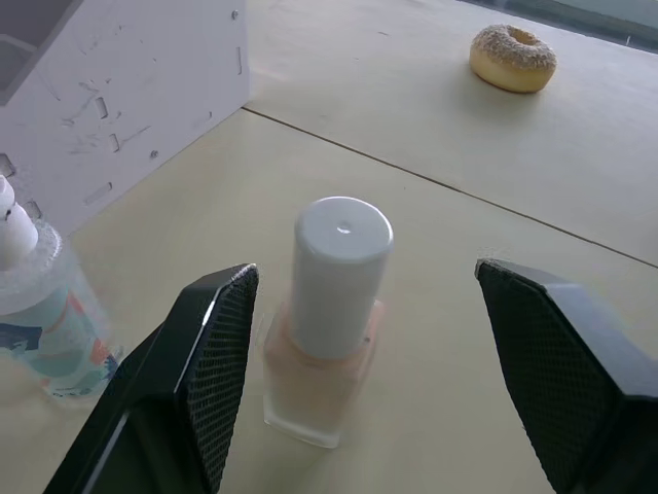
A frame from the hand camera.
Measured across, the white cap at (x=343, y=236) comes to 2 cm.
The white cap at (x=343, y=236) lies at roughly 10 cm from the camera.
